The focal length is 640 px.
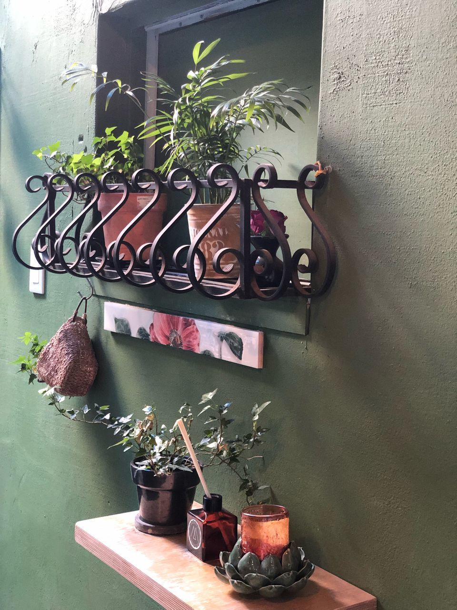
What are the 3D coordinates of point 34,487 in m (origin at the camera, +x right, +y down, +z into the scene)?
(-0.57, 0.54, 1.90)

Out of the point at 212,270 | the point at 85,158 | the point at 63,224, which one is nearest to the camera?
the point at 212,270

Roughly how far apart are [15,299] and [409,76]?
140cm

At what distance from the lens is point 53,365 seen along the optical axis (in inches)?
61.7

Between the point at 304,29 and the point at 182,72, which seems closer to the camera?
the point at 304,29

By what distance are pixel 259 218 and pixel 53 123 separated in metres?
0.90

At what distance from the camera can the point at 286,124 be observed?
3.54ft

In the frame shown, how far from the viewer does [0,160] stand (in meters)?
1.98

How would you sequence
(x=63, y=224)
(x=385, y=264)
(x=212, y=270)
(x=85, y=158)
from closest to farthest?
(x=385, y=264) < (x=212, y=270) < (x=85, y=158) < (x=63, y=224)

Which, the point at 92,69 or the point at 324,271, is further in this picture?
the point at 92,69

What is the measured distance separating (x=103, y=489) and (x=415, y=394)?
0.99 meters

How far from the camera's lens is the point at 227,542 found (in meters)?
1.06

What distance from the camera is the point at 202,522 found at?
41.3 inches

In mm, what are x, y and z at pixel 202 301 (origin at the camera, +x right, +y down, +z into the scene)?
(-51, -6, 1266)

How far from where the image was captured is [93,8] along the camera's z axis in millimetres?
1568

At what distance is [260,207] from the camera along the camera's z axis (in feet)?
3.20

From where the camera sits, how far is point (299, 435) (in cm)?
108

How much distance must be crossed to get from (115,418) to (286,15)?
0.86 meters

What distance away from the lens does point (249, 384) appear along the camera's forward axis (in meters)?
1.18

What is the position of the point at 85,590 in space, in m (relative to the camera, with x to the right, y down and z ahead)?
(-0.37, 0.74, 1.68)

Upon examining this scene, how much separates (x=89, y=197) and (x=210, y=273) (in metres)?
0.53

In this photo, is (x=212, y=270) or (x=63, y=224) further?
(x=63, y=224)

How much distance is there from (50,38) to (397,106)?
1.20 metres
